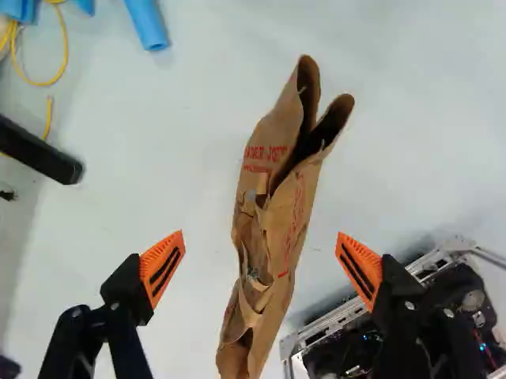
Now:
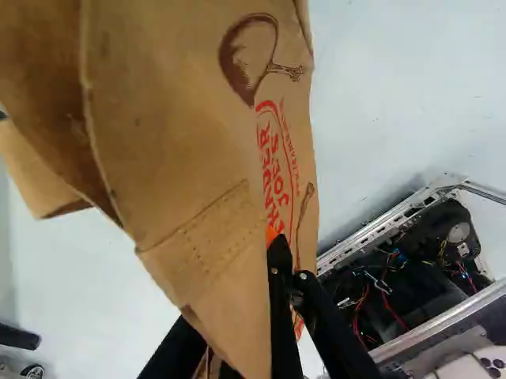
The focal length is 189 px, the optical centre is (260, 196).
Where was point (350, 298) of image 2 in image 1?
[360, 367]
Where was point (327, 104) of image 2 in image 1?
[338, 165]
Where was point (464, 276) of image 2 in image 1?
[482, 348]
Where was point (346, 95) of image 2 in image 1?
[356, 158]
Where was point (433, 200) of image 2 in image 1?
[445, 263]
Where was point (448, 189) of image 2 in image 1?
[459, 253]
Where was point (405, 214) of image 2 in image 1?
[418, 275]
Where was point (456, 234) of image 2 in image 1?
[470, 301]
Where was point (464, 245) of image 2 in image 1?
[479, 314]
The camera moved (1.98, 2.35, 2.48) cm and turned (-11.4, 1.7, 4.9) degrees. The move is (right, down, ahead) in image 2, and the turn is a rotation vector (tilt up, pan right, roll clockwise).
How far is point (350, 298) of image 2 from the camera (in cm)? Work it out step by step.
Match in image 1: (360, 367)
Lens distortion: too large to triangulate
Depth by eye ≈ 48.8 cm
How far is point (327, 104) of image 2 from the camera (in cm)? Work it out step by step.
Match in image 1: (338, 165)
Lens distortion: small
With the camera's turn undone = (338, 165) rotated by (11.4, -1.7, -4.9) degrees = (331, 118)
Shift in y = 118 - 104 = 14 px
Pixels from centre = 118 - 196 = -78 px
Depth = (focal length * move down - pixels from centre * move ahead) / shift = (189 * 2.35 - (-78) * 2.48) / 14 = (444.15 - (-193.44)) / 14 = 637.59 / 14 = 45.5 cm
